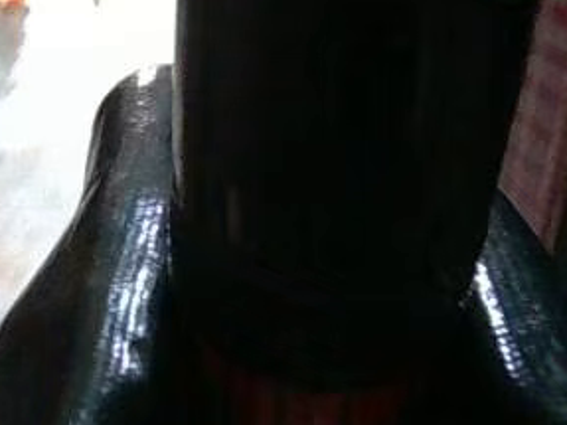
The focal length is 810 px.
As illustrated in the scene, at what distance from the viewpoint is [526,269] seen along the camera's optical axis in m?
0.068

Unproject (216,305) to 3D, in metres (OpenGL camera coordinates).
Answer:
(-0.005, -0.007, -0.062)

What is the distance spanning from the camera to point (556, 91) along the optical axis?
922mm

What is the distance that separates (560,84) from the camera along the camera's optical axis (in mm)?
912

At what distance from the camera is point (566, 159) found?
37.40 inches

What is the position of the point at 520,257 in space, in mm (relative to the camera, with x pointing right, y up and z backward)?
(19, -4, -69)

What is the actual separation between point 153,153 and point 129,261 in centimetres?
1.4

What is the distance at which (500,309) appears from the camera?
65mm

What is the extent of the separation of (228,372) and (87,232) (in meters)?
0.016

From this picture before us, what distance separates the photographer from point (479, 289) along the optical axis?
67mm

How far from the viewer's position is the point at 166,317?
0.064 meters

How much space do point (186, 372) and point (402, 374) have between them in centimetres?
1.7

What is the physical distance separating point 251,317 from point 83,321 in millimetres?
12

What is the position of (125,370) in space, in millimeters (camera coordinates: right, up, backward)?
(-11, -11, -58)

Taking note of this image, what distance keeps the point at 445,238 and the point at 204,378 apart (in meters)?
0.024

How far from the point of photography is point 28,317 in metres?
0.063

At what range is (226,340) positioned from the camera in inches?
2.50
